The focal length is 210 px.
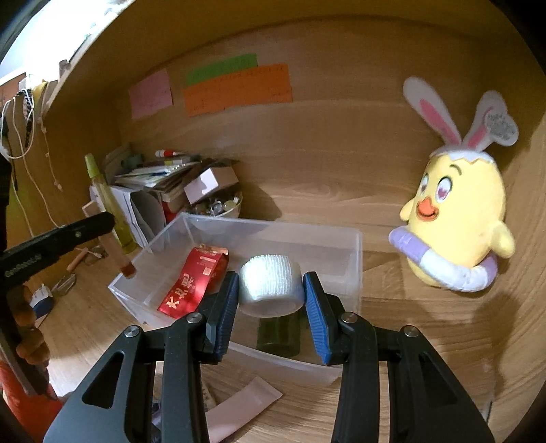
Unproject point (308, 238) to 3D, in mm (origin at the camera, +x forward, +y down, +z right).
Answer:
(251, 15, 47)

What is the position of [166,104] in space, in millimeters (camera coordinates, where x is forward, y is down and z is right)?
(344, -252, -213)

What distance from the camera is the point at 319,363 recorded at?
175 mm

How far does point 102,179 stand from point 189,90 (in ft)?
0.761

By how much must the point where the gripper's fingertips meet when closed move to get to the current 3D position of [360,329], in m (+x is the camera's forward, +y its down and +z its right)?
(-0.064, 0.001, 0.032)

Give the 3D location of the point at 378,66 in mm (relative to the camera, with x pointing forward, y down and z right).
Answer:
(199, -222, 152)

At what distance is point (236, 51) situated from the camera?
0.816ft

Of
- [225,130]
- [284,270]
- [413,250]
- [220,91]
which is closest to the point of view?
[284,270]

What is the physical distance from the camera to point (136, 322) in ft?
0.758

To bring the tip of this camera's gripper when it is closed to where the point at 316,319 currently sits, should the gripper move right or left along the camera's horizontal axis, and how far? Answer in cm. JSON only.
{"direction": "right", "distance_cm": 1.9}

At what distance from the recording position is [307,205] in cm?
37.2

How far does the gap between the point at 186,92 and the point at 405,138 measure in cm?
38.6

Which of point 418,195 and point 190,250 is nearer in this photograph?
point 418,195

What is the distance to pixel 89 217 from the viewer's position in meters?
0.126

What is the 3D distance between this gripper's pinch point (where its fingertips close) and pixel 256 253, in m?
0.167

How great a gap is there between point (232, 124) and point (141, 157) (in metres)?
0.279

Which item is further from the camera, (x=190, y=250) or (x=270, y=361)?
(x=190, y=250)

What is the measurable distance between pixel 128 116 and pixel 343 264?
1.866 ft

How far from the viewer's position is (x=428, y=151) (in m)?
0.237

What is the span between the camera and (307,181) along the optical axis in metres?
0.348

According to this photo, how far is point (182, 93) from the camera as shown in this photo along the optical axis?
1.052 ft

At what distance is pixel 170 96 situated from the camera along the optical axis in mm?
330

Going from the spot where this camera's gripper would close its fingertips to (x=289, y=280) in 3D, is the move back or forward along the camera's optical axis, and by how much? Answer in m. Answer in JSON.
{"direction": "back", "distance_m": 0.022}

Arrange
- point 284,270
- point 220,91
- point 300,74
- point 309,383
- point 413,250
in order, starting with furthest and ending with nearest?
point 220,91
point 300,74
point 413,250
point 309,383
point 284,270

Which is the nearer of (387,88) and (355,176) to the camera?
(387,88)

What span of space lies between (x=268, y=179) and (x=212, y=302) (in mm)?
309

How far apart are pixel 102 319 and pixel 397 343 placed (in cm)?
37.0
